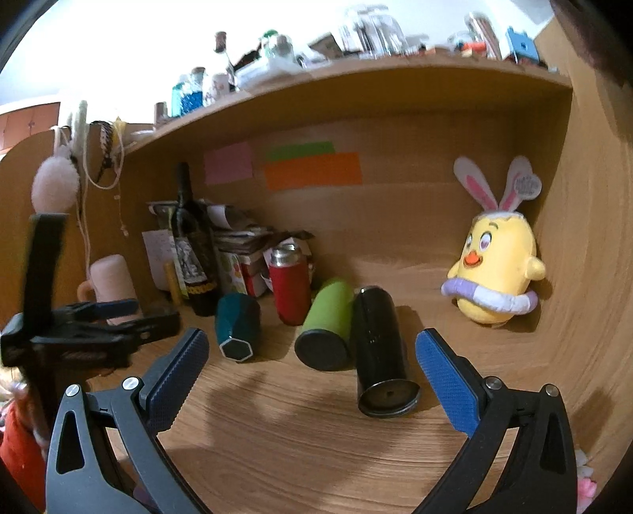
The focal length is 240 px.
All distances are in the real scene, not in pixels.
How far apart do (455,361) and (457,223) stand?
15.95 inches

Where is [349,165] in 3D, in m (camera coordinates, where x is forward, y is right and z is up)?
(0.436, 0.073, 0.185)

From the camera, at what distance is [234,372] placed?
29.5 cm

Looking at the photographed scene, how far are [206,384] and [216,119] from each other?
0.38 meters

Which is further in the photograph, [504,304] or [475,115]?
[475,115]

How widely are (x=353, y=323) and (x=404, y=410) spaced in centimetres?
13.4

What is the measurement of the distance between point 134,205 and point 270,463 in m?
0.56

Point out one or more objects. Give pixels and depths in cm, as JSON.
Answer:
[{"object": "wooden desk", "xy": [317, 443], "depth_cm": 18.9}]

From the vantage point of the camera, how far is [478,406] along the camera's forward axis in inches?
2.14

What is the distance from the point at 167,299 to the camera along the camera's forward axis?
1.705ft

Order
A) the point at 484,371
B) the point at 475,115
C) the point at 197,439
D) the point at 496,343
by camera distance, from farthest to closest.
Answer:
the point at 475,115 → the point at 496,343 → the point at 484,371 → the point at 197,439

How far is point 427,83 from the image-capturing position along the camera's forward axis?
0.686ft

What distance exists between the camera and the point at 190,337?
9.4 centimetres

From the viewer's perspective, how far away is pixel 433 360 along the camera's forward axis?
8.9cm

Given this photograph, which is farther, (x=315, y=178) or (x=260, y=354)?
(x=315, y=178)

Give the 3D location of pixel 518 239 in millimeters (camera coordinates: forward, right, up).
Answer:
(247, 285, 33)

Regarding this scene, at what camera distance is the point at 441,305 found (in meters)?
0.40

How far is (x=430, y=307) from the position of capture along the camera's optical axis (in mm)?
397
